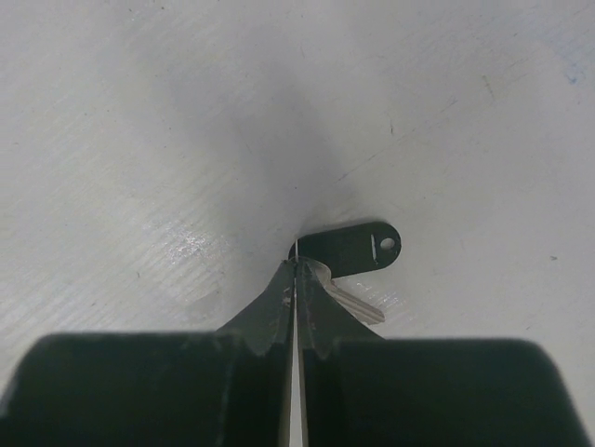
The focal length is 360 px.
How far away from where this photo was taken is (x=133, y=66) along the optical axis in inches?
5.37

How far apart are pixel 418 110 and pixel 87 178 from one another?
13.7 cm

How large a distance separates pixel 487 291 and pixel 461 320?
1.8 centimetres

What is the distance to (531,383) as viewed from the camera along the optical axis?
3.1 cm

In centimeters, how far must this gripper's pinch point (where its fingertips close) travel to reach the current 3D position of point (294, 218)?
2.2

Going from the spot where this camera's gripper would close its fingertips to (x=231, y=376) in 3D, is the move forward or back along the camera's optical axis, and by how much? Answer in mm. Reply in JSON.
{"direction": "back", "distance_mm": 117}

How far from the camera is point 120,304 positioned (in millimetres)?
156

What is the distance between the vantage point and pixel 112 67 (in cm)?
13.6

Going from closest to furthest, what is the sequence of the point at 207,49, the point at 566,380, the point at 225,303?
1. the point at 207,49
2. the point at 225,303
3. the point at 566,380

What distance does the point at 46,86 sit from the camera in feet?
0.444

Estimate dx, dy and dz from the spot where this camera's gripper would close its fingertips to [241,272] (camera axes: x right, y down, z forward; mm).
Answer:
(-23, 1, 8)

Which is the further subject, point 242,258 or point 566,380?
point 566,380

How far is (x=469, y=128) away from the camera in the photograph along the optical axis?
15.3cm

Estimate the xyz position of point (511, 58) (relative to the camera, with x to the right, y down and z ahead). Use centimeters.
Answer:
(8.8, -7.0, 14.8)

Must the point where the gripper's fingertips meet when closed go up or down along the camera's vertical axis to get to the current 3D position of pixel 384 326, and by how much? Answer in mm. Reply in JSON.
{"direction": "down", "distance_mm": 28}

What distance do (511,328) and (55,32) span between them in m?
0.232

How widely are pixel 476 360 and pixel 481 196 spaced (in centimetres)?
14.5

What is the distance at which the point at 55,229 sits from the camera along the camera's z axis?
0.147 meters

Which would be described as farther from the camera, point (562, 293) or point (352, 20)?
point (562, 293)

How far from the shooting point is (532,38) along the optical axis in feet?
0.483

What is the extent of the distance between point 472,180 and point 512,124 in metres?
0.028

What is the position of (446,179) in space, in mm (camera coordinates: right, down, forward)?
(64, -21, 157)

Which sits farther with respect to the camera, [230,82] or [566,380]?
[566,380]

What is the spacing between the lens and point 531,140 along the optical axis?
15.6 centimetres

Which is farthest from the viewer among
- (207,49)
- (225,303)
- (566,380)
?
(566,380)

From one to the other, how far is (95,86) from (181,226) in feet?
0.204

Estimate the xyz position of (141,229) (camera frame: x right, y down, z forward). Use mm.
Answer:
(-65, 0, 150)
